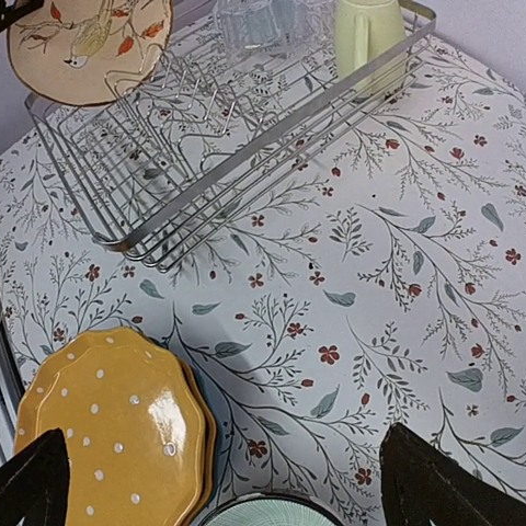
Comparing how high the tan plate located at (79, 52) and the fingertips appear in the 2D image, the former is higher.
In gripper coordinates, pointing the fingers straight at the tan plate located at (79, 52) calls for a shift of 0.164 m to the left and 0.152 m up.
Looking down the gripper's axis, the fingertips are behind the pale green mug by 0.293 m.
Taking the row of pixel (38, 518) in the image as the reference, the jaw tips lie above it.
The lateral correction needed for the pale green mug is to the right.
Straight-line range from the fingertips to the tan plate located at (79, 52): 0.442 m.
